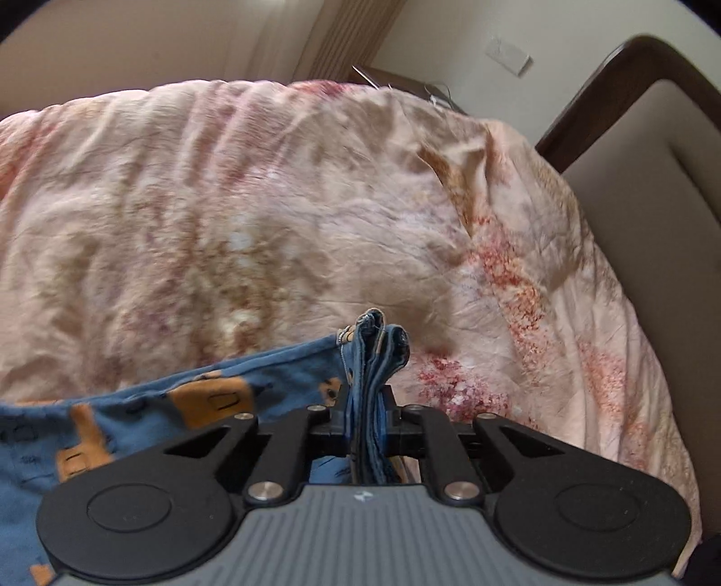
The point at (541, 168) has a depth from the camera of 51.2 cm.
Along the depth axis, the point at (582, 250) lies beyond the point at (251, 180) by 24.8 cm.
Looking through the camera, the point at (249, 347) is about 19.8 cm away.
